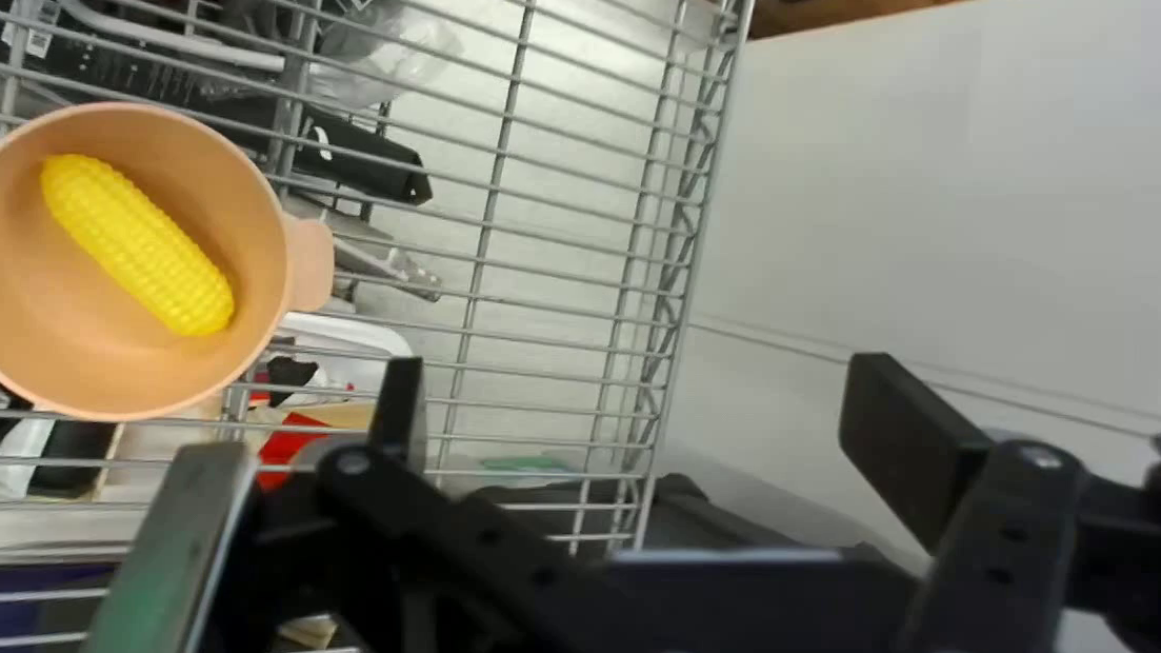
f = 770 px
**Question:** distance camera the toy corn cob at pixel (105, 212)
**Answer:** The camera sees the toy corn cob at pixel (105, 212) at a depth of 11.6 inches.

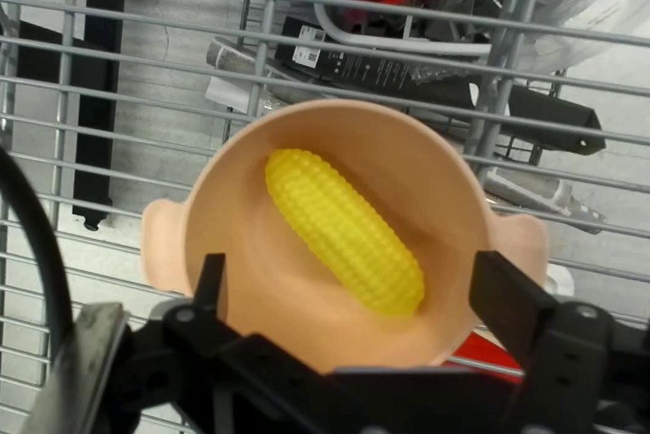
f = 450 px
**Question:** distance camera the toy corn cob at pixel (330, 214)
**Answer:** The camera sees the toy corn cob at pixel (330, 214) at a depth of 7.4 inches.

